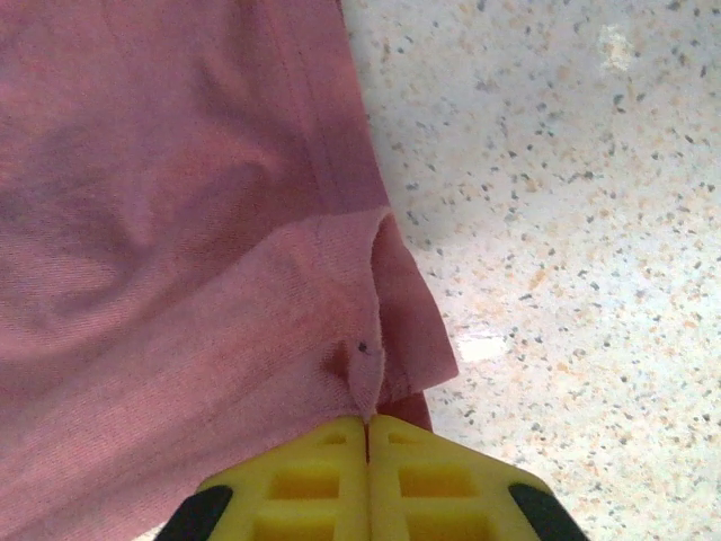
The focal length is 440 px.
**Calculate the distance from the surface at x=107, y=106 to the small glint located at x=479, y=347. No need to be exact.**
about 0.15 m

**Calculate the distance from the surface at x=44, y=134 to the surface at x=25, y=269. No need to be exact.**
about 0.05 m

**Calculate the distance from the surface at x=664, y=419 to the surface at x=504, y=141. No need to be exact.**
about 0.13 m

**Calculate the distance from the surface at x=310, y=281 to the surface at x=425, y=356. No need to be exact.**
about 0.05 m

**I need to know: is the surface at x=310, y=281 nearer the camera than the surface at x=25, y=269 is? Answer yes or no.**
yes

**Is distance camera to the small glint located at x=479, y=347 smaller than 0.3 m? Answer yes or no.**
yes

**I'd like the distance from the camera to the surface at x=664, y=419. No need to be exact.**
about 0.17 m

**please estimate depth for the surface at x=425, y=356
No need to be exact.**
about 0.15 m

